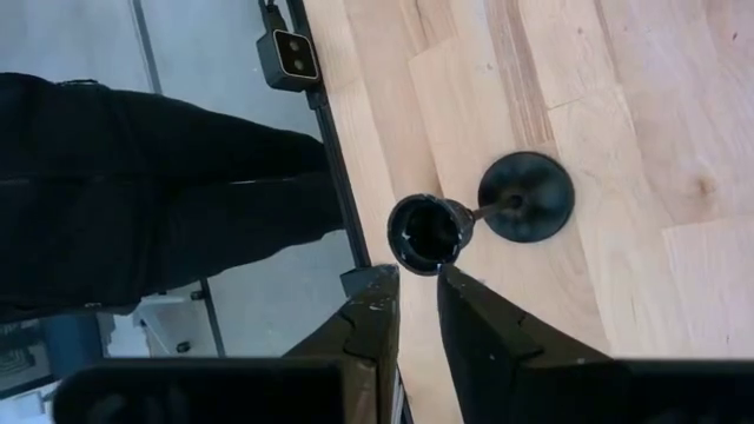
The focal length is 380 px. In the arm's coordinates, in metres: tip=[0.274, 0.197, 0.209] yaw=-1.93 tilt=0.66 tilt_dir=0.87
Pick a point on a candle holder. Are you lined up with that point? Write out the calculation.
Candle holder: at (527, 196)
Going straight down, the gripper lands at: (563, 205)
Gap right in the picture ≈ -0.025 m
Gap up in the picture ≈ 0.006 m
Picture right, in the arm's axes = (cos(yaw), sin(yaw)) = (cos(-1.93), sin(-1.93)) = (-0.352, -0.936)
Picture up, in the arm's axes = (-sin(yaw), cos(yaw)) = (0.936, -0.352)
Move = gap right * picture right + gap up * picture up = -0.025 * (-0.352, -0.936) + 0.006 * (0.936, -0.352) = (0.014, 0.021) m
Goal = tip + move = (0.274, 0.197) + (0.014, 0.021) = (0.288, 0.218) m
Distance to move = sqrt(0.014^2 + 0.021^2) = 0.025 m
Lined up (within 0.02 m)? 0.025 >= 0.02, so no
